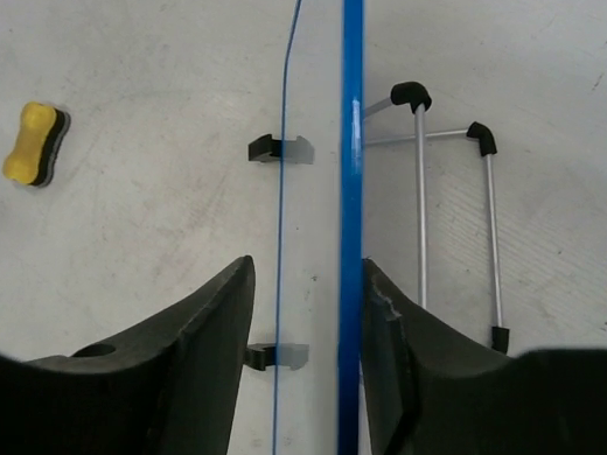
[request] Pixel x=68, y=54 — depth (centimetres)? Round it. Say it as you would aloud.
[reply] forty-two centimetres
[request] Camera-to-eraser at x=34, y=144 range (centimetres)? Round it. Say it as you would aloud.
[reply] forty centimetres
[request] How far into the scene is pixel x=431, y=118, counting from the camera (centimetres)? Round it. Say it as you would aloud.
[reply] thirty-two centimetres
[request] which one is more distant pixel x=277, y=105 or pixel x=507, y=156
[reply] pixel x=277, y=105
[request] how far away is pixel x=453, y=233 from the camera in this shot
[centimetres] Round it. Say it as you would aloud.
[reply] thirty centimetres
